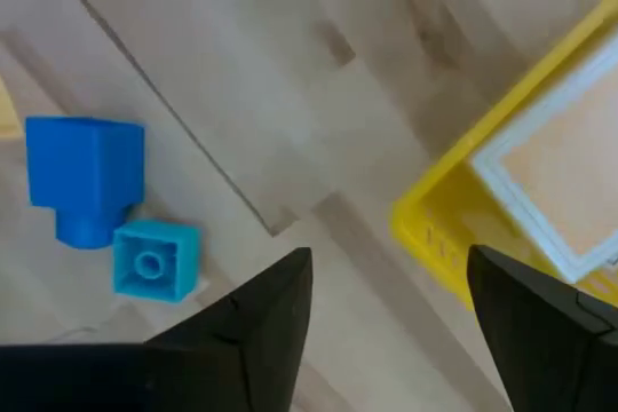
> Does dragging the blue block @ (x=84, y=149) rightward take it away from the middle of the image?
no
> If the gripper and the blue block @ (x=84, y=149) were listed in the camera's left-to-right order, would the blue block @ (x=84, y=149) come first?
yes
